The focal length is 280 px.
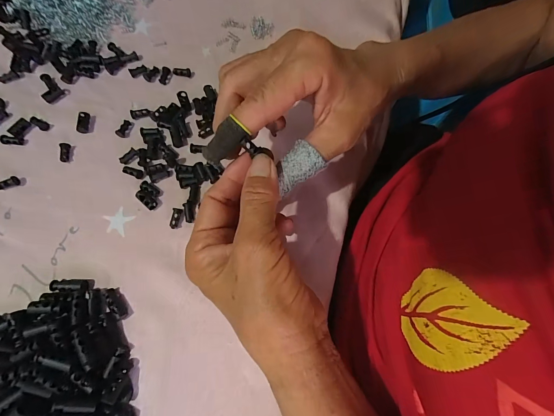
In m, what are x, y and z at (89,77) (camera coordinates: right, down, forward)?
(-0.187, -0.130, 0.281)

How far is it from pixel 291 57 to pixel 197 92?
0.146 m

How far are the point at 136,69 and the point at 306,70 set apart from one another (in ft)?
0.674

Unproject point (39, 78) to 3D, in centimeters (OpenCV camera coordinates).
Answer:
(-23.1, -12.6, 27.5)

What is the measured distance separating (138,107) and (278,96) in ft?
0.578

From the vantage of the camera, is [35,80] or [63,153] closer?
[63,153]

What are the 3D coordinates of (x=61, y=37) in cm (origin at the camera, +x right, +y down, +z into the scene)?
(-22.2, -17.5, 29.0)

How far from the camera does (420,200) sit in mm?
227

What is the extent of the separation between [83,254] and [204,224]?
4.88 inches

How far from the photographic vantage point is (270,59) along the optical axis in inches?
6.95

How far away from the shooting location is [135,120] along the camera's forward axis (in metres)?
0.267

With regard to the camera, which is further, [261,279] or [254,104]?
[254,104]

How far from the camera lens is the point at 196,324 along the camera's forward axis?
213mm

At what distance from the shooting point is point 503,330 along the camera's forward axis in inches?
4.79

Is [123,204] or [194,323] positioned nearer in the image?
[194,323]

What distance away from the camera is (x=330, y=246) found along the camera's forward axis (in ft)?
0.767

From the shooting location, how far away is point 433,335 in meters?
0.145

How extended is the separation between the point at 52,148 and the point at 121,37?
0.138 metres

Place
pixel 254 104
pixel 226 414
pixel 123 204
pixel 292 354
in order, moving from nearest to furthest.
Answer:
pixel 292 354
pixel 254 104
pixel 226 414
pixel 123 204

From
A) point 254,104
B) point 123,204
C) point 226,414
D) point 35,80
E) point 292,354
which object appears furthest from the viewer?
point 35,80

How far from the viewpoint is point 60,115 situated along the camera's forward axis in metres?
0.267

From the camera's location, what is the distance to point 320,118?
187 mm

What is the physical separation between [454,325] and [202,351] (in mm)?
165
